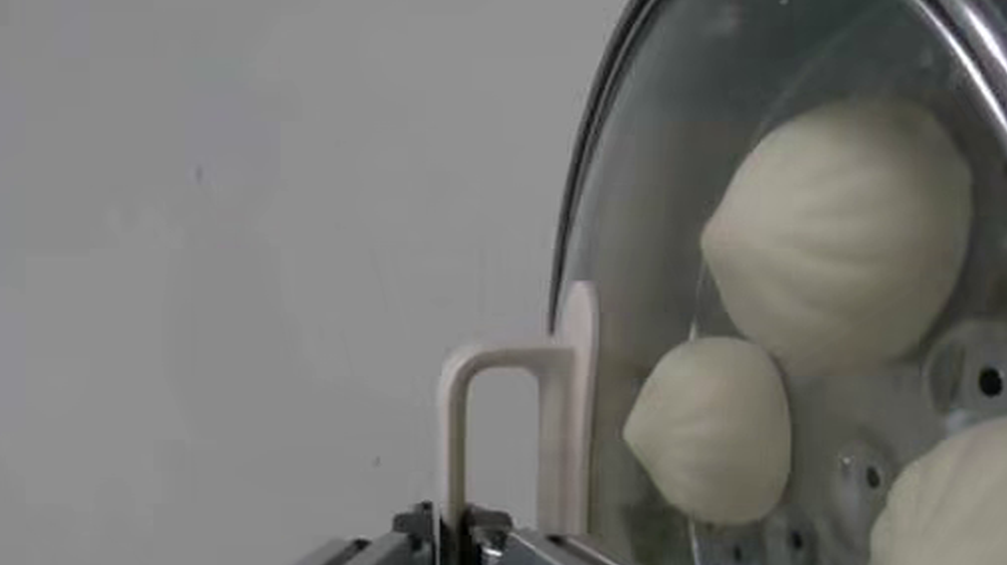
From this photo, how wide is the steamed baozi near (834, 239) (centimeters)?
My estimate is 6.6cm.

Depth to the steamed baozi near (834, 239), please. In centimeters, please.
17.3cm, roughly.

